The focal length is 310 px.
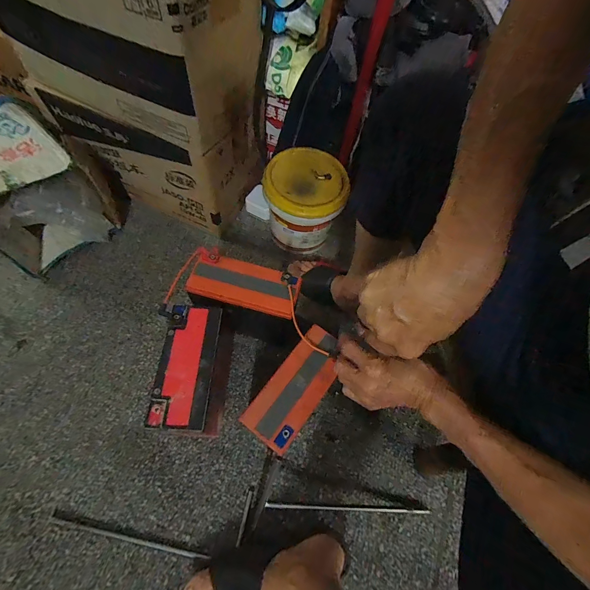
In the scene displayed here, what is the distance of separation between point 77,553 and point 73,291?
471 millimetres

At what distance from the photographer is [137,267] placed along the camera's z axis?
0.704 meters

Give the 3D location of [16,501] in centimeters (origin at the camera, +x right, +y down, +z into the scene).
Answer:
(-44.9, 33.2, 49.6)

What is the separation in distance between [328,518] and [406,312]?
0.451 m

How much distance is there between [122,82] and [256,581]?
78.3 cm

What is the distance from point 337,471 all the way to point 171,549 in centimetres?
28.8

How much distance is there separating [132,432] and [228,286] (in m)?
0.320

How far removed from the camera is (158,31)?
1.268 ft

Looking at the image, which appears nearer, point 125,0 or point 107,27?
point 125,0

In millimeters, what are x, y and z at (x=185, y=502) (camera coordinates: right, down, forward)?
(-182, 344, 510)

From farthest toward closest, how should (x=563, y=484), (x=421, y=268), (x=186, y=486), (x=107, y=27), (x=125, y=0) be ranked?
(x=186, y=486), (x=107, y=27), (x=125, y=0), (x=563, y=484), (x=421, y=268)

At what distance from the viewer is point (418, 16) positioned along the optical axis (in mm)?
495

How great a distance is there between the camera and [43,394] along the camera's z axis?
0.571 m

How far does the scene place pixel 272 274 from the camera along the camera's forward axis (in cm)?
52.2

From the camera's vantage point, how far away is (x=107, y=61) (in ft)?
1.513

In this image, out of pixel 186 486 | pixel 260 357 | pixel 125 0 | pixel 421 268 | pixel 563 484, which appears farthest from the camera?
pixel 260 357

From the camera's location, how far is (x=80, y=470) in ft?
1.702

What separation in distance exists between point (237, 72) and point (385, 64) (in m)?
0.251

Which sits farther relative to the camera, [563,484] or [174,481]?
[174,481]

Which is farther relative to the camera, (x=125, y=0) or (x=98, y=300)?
(x=98, y=300)

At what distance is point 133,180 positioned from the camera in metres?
0.702

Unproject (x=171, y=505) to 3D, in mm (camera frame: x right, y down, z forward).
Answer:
(-202, 346, 505)

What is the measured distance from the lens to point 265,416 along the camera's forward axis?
1.393 feet
